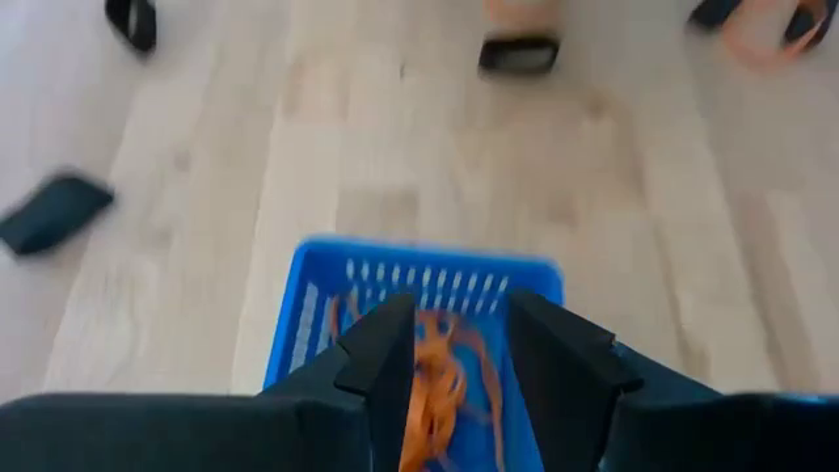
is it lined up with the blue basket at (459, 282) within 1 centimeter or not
No
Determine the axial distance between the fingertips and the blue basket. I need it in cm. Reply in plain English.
The approach-axis offset between the TCP and the blue basket is 8.1 centimeters.
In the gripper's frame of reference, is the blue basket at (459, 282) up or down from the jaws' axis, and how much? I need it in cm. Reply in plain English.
For the arm to point straight at the blue basket at (459, 282), its up/down shift in the gripper's frame is 3.0 centimeters down.
